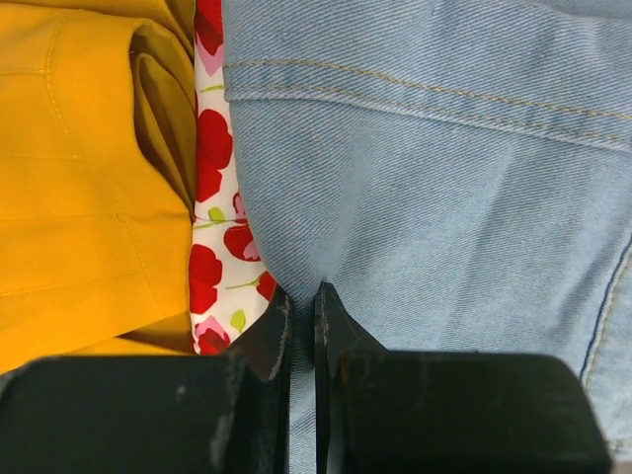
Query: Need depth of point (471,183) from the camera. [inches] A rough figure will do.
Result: about 7 in
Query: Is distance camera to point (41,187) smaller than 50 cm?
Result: yes
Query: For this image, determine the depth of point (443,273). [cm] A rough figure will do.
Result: about 18 cm
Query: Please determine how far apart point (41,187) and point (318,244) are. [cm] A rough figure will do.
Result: about 17 cm
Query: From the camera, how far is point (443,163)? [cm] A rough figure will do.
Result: about 16 cm
